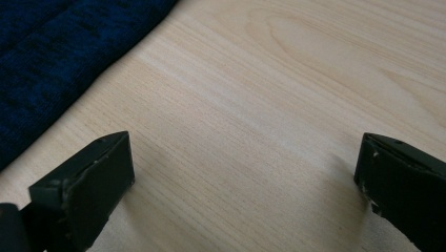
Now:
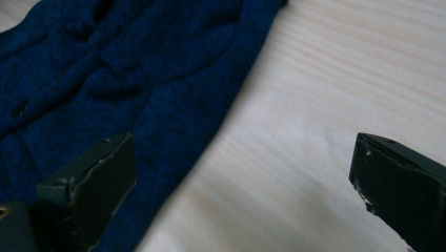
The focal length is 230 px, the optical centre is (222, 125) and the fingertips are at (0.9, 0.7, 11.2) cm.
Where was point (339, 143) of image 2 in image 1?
[278, 27]
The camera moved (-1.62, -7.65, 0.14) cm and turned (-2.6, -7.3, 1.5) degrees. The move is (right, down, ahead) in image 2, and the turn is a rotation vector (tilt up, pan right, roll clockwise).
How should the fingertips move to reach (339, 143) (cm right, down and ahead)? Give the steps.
Match in image 1: (278, 27)
Lens distortion: small
With the camera's turn undone = (278, 27) rotated by (2.6, 7.3, -1.5) degrees = (309, 8)
Shift in y = 8 - 143 = -135 px
Pixels from centre = 8 - 125 = -117 px
Depth = (focal length * move down - pixels from centre * move ahead) / shift = (230 * (-7.65) - (-117) * 0.14) / (-135) = (-1759.5 - (-16.38)) / (-135) = -1743.12 / (-135) = 12.9 cm
Right of the camera = (x - centre x) * depth / focal length = (339 - 222) * 12.9 / 230 = 6.6 cm
Down from the camera = (y - centre y) * depth / focal length = (143 - 125) * 12.9 / 230 = 1.0 cm
From the fingertips = (right, down, depth) - fingertips = (6.6, 1.0, 12.9) - (0.9, 0.7, 11.2) = (5.7, 0.3, 1.7) cm
Between the fingers? no
